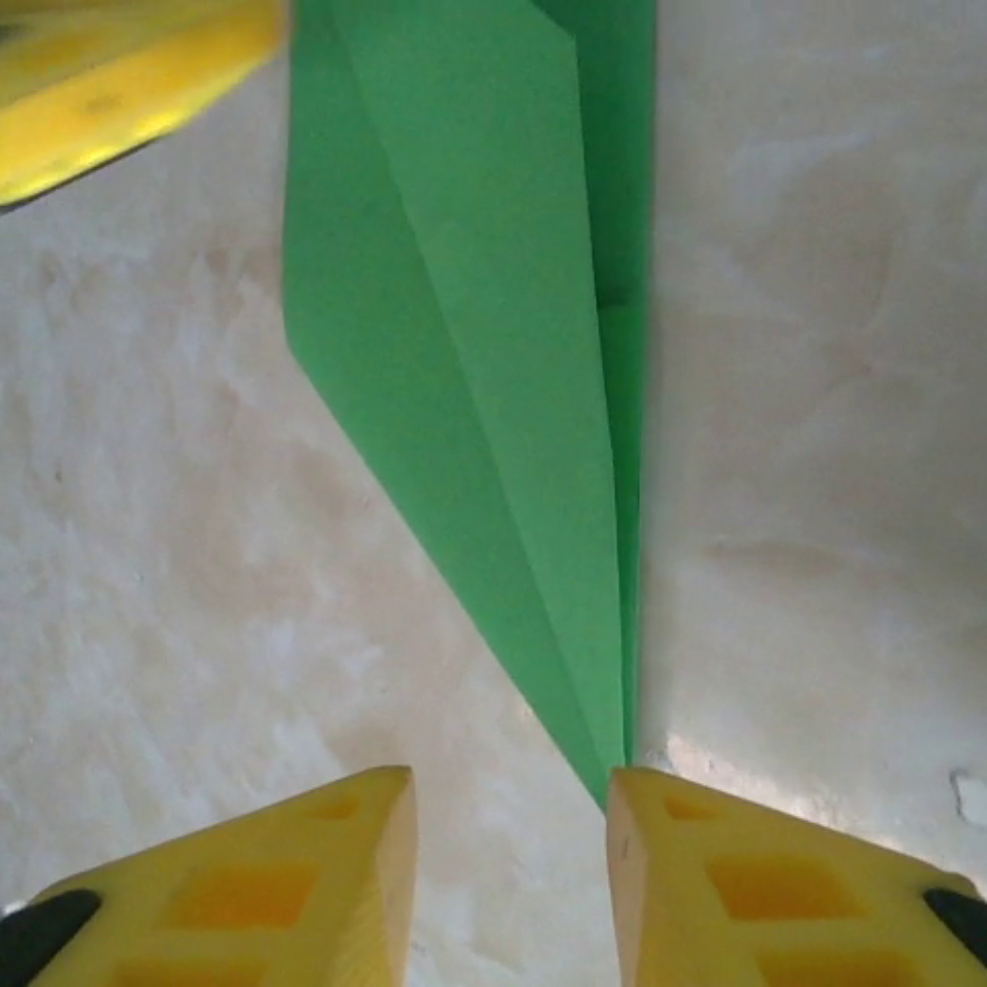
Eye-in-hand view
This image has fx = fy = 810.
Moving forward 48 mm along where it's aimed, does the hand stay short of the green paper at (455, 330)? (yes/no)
yes

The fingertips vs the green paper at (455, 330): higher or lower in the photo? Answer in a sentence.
The fingertips are lower in the photo.

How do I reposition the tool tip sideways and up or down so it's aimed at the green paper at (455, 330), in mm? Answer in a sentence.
The in-plane displacement between the gripper axis and the green paper at (455, 330) amounts to 11 mm to the left and 32 mm up.

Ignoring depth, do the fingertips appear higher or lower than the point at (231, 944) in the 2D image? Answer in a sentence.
The fingertips are higher in the 2D image.

